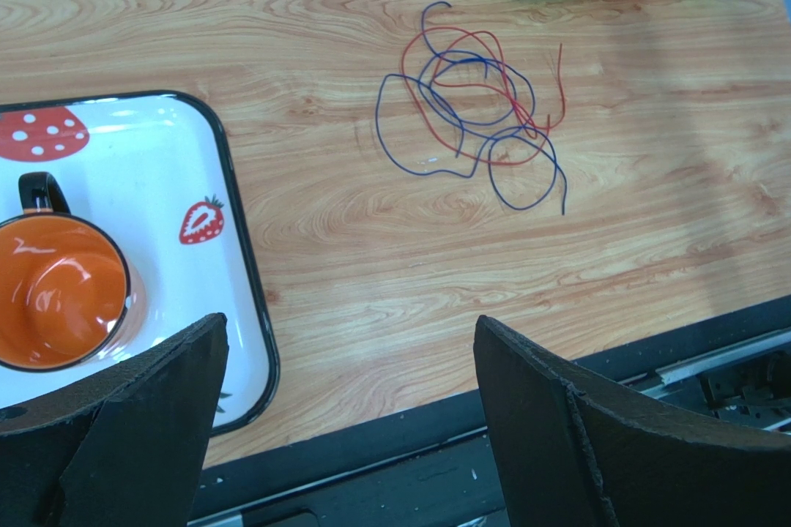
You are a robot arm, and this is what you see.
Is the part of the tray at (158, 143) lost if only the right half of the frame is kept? Yes.
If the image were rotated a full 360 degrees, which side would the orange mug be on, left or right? Left.
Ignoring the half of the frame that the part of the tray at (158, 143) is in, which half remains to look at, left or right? Right.
